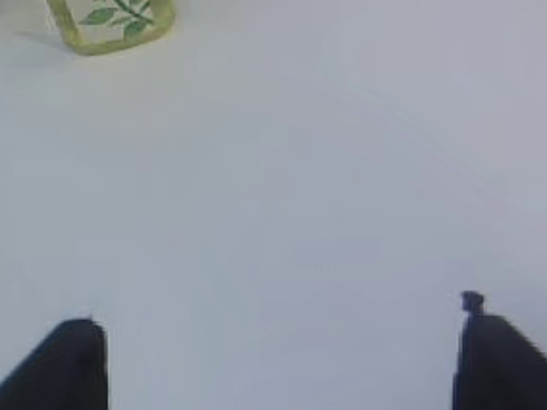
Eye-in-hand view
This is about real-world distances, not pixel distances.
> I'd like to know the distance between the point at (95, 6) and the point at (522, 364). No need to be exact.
I get 376 mm.
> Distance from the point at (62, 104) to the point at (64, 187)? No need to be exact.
Around 50 mm, point to point.
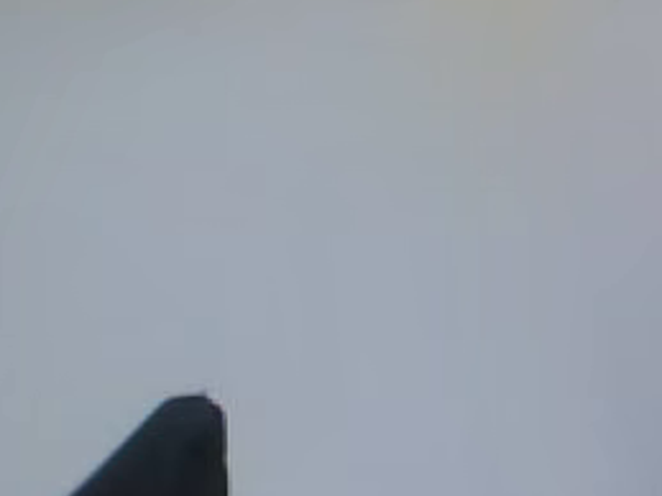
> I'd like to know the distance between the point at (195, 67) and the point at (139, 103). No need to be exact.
I get 25 mm.
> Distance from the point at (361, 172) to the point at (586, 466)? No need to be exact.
Around 128 mm, point to point.
